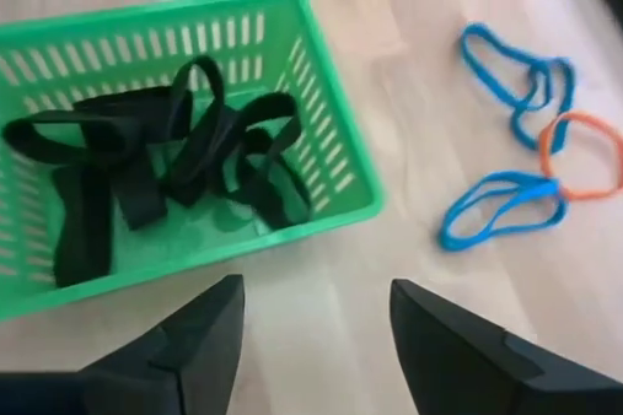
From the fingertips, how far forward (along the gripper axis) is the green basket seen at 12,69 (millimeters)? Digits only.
83
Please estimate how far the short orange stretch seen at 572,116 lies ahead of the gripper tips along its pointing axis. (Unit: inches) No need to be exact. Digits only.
6
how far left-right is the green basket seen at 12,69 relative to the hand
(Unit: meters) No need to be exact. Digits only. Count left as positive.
+0.13
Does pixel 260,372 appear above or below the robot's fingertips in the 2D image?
below
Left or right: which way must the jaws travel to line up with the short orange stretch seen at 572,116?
right
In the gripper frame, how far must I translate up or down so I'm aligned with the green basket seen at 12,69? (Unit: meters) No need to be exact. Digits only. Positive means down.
-0.06
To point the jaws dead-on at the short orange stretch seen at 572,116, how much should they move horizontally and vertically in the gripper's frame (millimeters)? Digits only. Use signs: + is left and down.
-162, -33
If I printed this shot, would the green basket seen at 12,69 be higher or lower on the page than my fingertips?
higher
